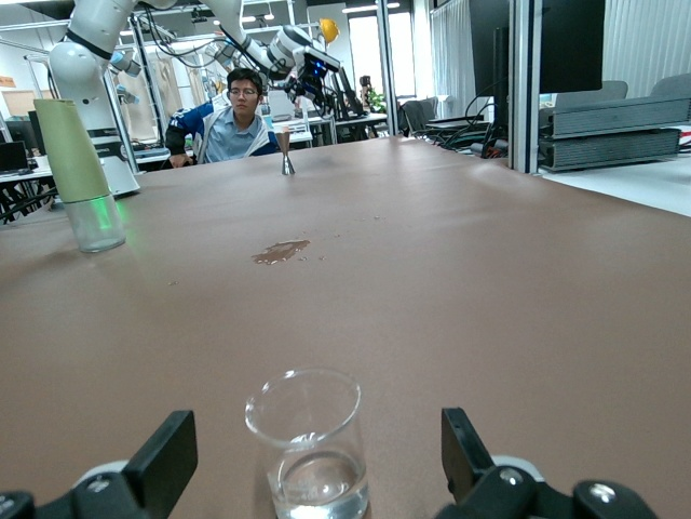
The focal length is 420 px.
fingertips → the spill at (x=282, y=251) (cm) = 41
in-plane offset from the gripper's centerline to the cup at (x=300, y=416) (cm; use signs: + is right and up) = (-1, -2)
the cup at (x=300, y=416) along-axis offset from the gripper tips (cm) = 4
